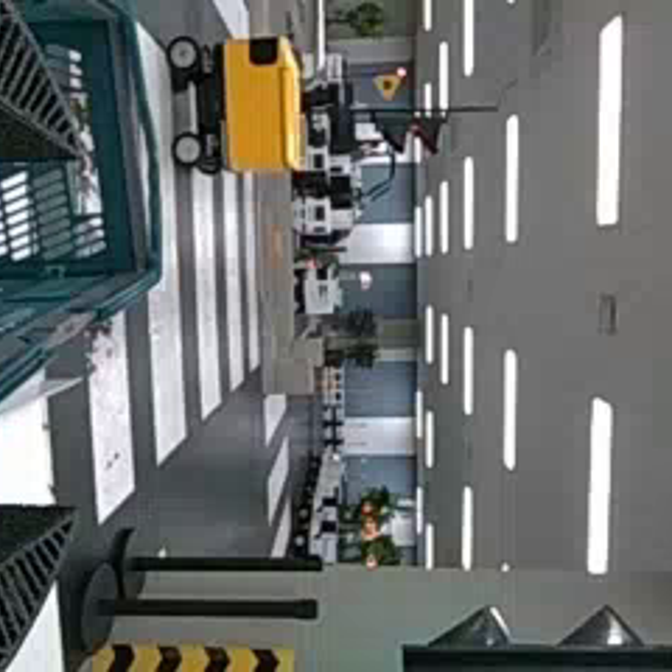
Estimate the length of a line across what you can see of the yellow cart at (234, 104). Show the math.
True span ≈ 71.5 cm
Opposite edges: (232, 40), (238, 172)
Apparent span = sqrt((238 - 232)^2 + (172 - 40)^2) = 132 px
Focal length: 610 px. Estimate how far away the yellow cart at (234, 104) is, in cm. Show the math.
Distance = focal length * true span / apparent span = 610 * 71.5 / 132 = 330.4 cm
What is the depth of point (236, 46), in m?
3.357
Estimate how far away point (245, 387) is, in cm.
559.0
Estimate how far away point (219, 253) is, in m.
4.618
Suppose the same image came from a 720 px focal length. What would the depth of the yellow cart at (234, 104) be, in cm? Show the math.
Distance = focal length * true span / apparent span = 720 * 71.5 / 132 = 390.0 cm
